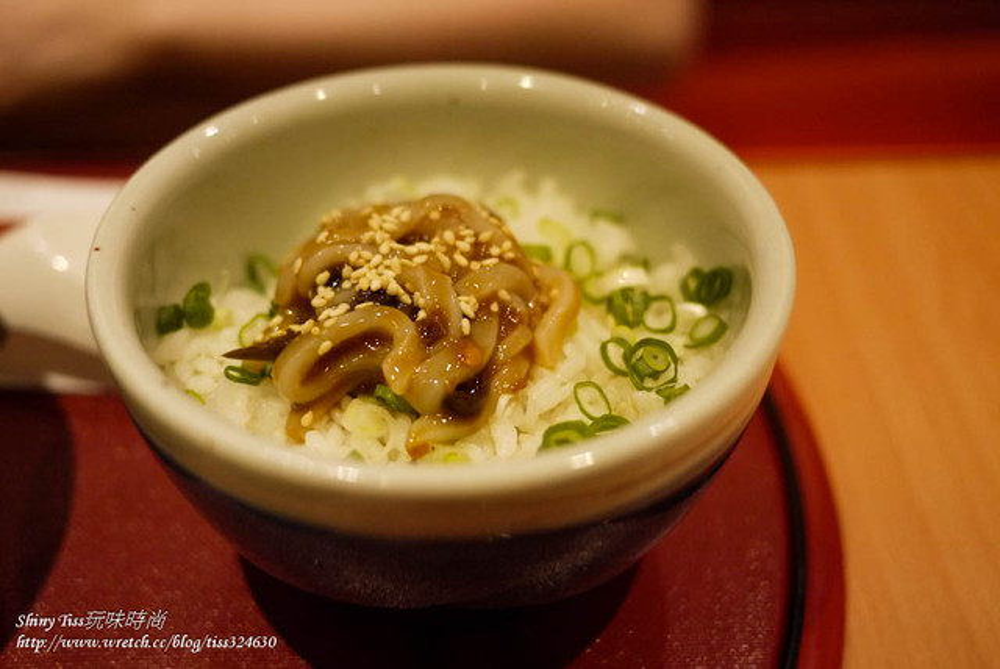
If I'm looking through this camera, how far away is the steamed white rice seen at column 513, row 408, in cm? 19.1 centimetres
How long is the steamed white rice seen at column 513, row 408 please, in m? 0.090 metres
